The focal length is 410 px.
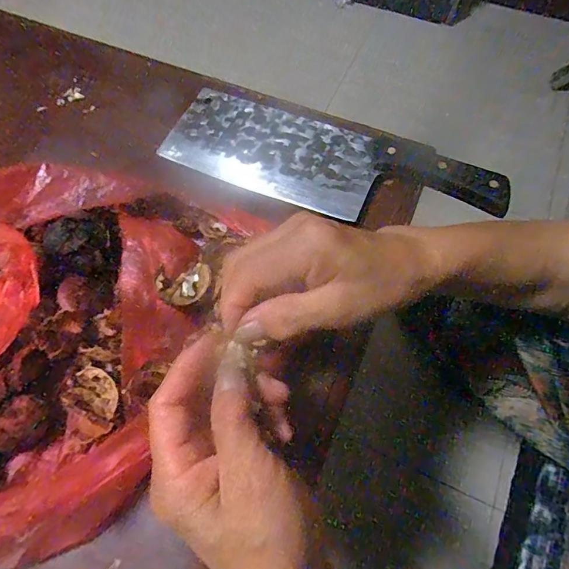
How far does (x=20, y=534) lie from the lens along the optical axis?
251mm

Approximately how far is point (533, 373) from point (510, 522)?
15.6cm

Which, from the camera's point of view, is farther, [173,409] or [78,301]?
[78,301]

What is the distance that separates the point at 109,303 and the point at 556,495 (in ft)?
1.428

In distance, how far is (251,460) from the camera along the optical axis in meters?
0.204

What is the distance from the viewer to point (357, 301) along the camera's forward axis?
0.217 m

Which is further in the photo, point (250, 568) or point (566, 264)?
point (566, 264)

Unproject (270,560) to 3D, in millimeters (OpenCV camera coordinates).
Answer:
(-6, 119, 195)

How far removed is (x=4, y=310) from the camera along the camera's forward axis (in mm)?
198

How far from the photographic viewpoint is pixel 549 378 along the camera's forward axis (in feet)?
1.256

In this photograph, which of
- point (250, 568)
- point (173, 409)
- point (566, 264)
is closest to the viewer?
point (250, 568)

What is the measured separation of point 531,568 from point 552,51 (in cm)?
112.7

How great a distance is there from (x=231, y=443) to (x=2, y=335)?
0.116 metres

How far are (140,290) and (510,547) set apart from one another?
420 mm

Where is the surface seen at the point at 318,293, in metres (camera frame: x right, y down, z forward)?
(0.018, 0.004, 0.218)

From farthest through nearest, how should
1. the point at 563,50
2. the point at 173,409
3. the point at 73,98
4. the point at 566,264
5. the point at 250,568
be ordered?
the point at 563,50
the point at 73,98
the point at 566,264
the point at 173,409
the point at 250,568

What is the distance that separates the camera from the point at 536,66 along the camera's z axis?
3.338 feet

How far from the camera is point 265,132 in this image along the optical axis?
375 millimetres

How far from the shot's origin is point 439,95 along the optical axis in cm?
112.1

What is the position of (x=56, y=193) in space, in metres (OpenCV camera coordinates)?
(-0.169, -0.068, 0.306)

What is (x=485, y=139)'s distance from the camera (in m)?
1.128

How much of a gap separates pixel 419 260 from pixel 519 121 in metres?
1.107

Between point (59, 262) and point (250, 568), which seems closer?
point (250, 568)
